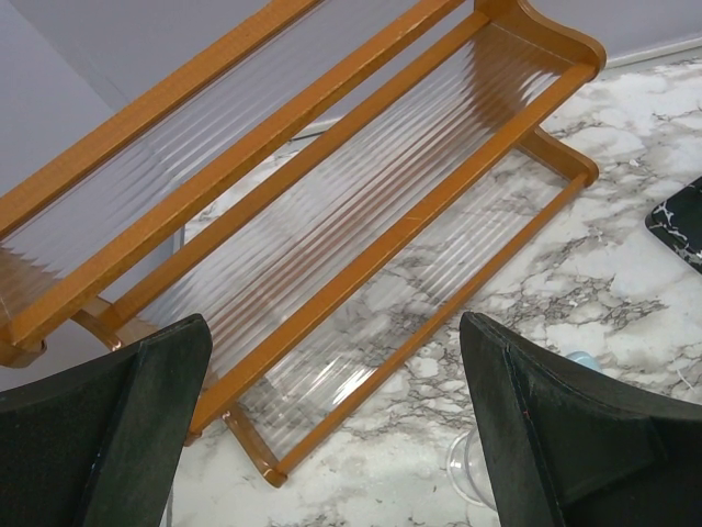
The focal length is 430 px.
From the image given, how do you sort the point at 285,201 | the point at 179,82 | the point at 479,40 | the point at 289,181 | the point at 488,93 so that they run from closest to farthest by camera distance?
the point at 179,82 < the point at 289,181 < the point at 479,40 < the point at 488,93 < the point at 285,201

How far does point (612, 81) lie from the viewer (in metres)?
0.580

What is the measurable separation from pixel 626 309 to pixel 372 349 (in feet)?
0.898

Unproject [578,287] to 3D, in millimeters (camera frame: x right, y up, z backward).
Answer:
(246, -19, -470)

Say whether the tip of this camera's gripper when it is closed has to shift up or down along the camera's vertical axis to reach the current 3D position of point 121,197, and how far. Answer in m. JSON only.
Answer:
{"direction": "up", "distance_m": 0.066}

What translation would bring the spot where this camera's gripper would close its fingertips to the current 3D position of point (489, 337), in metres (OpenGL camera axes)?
(0.045, 0.000, 0.030)

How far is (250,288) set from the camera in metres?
0.545

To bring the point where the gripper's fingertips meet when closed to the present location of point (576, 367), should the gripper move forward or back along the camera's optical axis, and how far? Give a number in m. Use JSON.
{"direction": "back", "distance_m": 0.054}

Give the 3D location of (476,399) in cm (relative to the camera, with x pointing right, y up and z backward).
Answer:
(3.7, -4.0, -13.2)

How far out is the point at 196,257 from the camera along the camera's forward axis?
398mm

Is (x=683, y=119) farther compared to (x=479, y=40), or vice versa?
(x=683, y=119)

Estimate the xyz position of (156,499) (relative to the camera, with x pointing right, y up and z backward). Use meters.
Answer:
(-0.051, -0.058, -0.108)

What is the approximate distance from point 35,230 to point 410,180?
1.364 feet

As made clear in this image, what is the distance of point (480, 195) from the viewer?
0.540 metres

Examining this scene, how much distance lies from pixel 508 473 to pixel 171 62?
58.5 centimetres

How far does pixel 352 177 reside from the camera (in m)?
0.589

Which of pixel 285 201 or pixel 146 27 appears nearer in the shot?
pixel 146 27

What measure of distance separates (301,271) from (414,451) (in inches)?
9.70

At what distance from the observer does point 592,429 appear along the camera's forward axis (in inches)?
2.71

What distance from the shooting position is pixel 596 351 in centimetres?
43.8

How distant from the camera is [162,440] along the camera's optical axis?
0.111m

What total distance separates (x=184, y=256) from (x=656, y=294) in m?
0.479

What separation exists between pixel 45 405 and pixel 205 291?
50.1cm

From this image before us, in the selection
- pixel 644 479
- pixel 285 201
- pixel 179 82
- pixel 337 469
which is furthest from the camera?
pixel 285 201

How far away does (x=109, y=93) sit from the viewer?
552 mm

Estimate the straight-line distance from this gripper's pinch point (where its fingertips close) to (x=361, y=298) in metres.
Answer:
0.363
